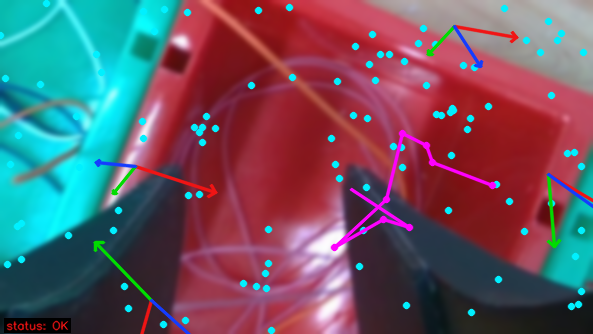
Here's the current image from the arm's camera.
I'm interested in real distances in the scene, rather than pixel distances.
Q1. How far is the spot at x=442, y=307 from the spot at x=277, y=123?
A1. 17.2 centimetres

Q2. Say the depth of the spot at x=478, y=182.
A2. 20.0 centimetres

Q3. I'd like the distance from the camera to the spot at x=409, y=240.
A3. 9.4 centimetres

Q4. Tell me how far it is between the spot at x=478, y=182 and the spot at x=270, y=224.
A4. 8.4 centimetres

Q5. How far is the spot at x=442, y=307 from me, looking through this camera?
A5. 6.6 centimetres

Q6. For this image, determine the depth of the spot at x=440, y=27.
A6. 23.5 centimetres

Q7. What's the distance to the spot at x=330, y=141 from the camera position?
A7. 23.5 centimetres

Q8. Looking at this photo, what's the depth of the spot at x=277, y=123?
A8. 23.3 centimetres

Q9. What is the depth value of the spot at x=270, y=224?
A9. 23.8 centimetres

